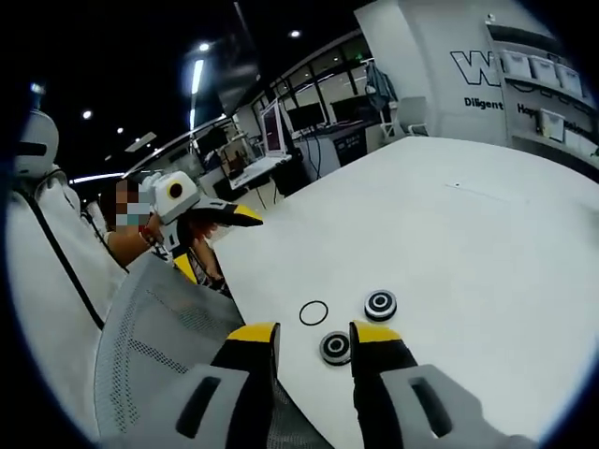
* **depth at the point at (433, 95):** 147.7cm
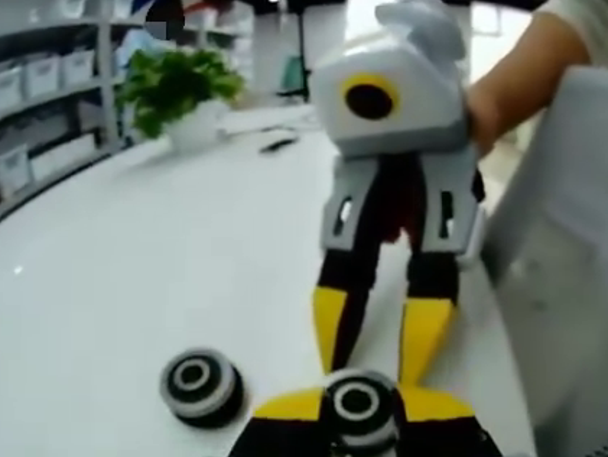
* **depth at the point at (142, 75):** 64.7cm
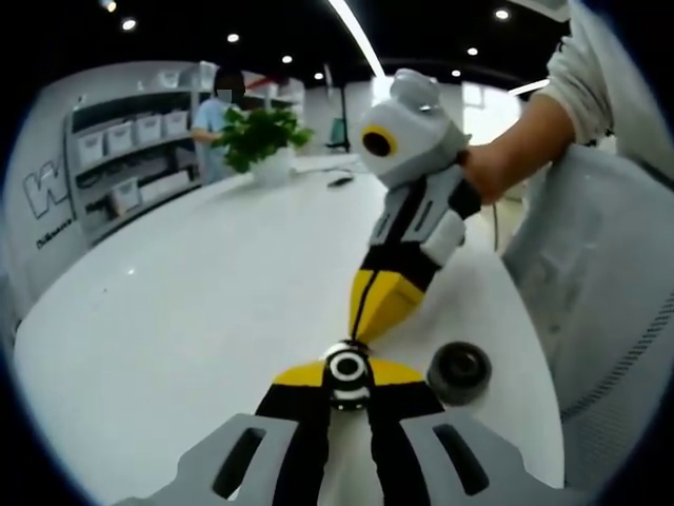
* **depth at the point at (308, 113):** 455.2cm
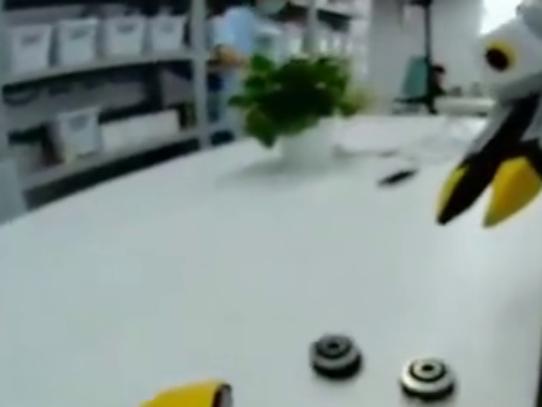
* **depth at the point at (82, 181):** 259.7cm
